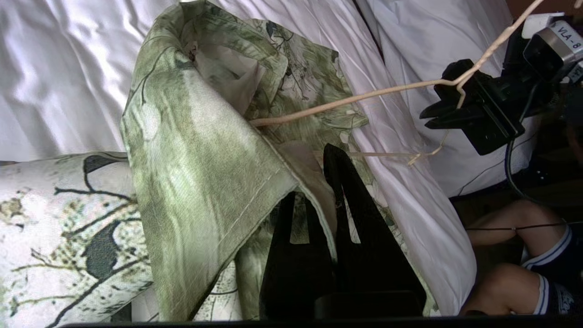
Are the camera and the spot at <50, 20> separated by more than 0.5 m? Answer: No
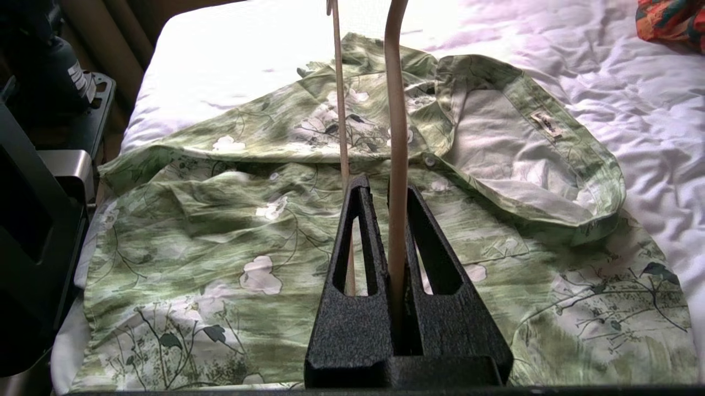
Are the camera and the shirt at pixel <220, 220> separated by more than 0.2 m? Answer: Yes
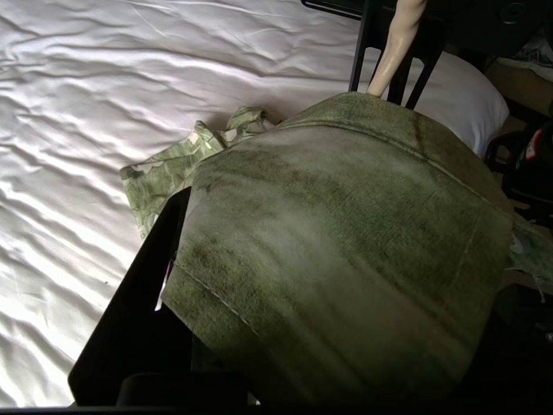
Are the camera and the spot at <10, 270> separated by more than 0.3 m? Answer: Yes
